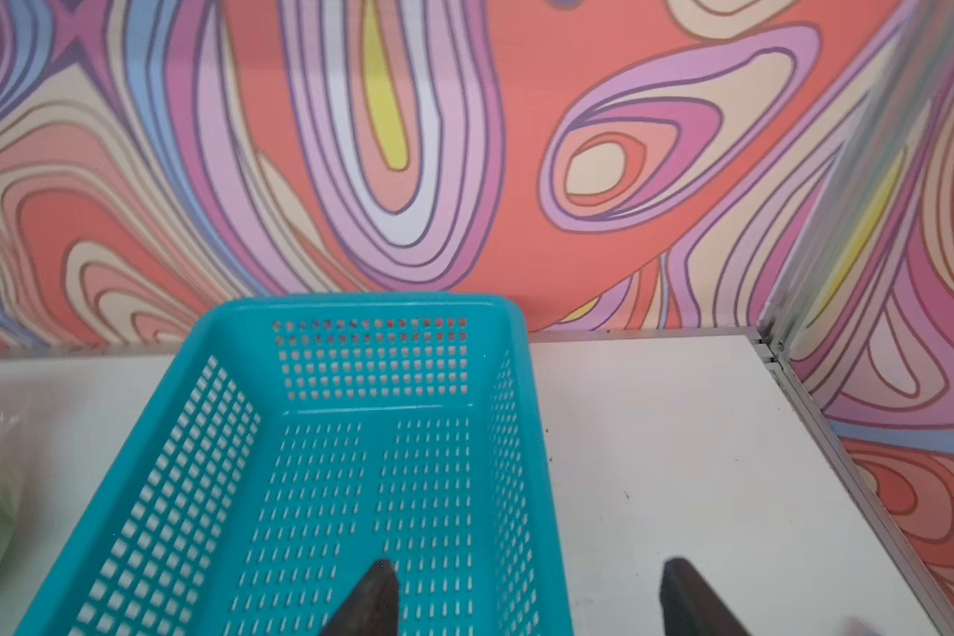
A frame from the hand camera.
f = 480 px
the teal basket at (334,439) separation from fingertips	15 inches
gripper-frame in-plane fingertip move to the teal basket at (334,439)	left 7 inches / down 8 inches
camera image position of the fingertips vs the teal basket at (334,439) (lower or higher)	lower
